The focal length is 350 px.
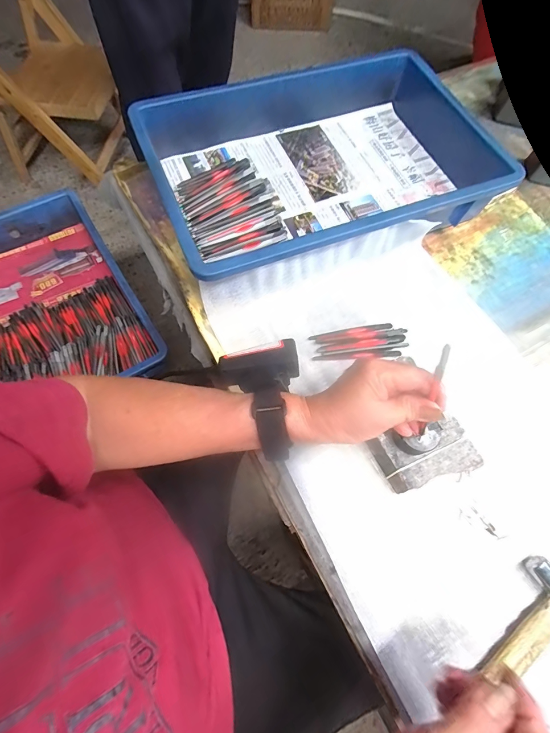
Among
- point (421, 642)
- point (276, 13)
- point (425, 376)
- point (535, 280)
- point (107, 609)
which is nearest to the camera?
point (107, 609)

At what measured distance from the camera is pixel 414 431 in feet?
1.004

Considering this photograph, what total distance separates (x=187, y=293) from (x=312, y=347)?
16.0 centimetres

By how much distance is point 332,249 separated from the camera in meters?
0.414

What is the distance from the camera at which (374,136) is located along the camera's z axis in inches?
21.41

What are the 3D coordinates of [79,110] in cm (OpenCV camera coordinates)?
(-50.1, -65.7, 89.3)

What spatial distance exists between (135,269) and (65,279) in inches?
15.54

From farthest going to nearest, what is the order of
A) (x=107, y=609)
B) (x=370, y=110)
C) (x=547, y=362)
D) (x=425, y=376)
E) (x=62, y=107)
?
(x=62, y=107)
(x=370, y=110)
(x=547, y=362)
(x=425, y=376)
(x=107, y=609)

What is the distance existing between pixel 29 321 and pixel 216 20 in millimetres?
680

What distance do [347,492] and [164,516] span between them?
0.190 m

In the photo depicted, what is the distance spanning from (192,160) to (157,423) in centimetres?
42.3

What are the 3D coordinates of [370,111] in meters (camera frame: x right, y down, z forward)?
(0.153, -0.410, 0.561)

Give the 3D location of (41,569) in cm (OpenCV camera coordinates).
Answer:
(-11.8, 10.3, 17.6)

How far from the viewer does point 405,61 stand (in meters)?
0.510

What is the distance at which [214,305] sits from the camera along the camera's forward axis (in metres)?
0.403

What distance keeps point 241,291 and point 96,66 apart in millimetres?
1039

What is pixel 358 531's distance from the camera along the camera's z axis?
33.8 centimetres

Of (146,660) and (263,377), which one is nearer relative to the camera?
(146,660)

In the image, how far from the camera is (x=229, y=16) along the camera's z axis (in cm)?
69.8

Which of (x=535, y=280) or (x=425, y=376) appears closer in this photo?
(x=425, y=376)

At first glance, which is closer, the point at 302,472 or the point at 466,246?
the point at 302,472

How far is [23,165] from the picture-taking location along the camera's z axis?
3.757 ft

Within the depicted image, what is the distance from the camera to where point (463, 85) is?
61.1 cm
